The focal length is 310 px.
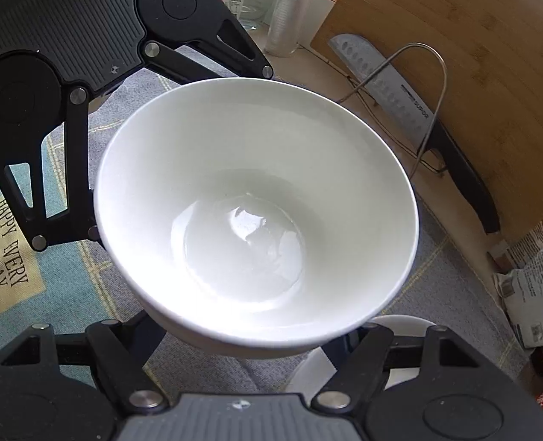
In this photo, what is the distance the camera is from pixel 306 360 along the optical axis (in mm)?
203

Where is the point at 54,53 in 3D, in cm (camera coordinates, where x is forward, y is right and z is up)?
(9.2, -8.4, 6.9)

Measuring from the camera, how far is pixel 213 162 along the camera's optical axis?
131mm

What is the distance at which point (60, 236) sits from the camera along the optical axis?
11.6 cm

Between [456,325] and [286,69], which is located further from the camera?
[286,69]

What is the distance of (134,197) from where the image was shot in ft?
0.328

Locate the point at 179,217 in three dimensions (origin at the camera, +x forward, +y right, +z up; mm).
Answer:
(126, -37, 1)

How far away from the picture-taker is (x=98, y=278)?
8.20 inches

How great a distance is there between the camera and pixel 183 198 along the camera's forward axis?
12.6 cm

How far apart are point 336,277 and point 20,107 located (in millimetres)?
141

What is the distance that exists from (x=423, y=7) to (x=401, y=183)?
0.309 metres

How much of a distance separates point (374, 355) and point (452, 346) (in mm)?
25

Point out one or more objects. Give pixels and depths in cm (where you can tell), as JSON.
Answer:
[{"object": "knife", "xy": [401, 99], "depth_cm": 31.5}, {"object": "bamboo board", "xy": [474, 69], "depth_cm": 25.7}, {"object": "wire rack", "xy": [418, 69]}]

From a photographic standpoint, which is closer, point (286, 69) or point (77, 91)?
point (77, 91)

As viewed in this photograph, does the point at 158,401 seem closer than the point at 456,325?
Yes

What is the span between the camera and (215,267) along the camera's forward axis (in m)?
0.123

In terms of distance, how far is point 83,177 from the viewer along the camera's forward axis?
4.48 inches

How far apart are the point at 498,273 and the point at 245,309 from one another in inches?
14.10
